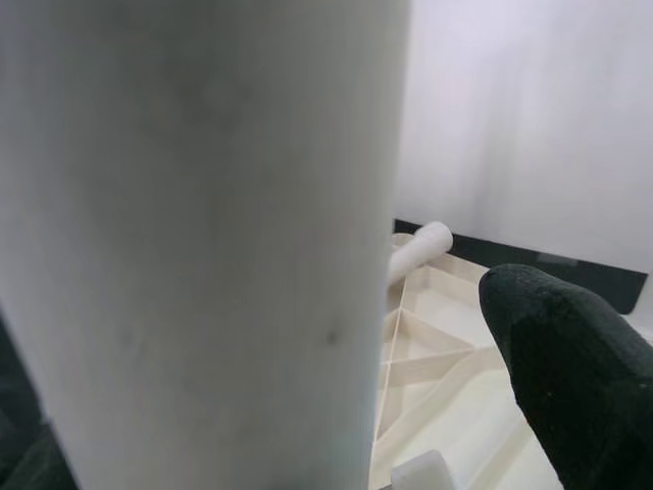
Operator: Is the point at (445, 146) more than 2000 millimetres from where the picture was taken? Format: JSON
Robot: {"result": false}
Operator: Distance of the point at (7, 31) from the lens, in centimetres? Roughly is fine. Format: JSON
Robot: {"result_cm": 5}
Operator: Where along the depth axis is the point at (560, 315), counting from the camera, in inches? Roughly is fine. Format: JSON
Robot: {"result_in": 3}
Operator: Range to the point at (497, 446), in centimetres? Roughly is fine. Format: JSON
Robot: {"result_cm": 33}
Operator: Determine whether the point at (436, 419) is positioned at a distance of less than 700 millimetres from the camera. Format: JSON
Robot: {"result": true}
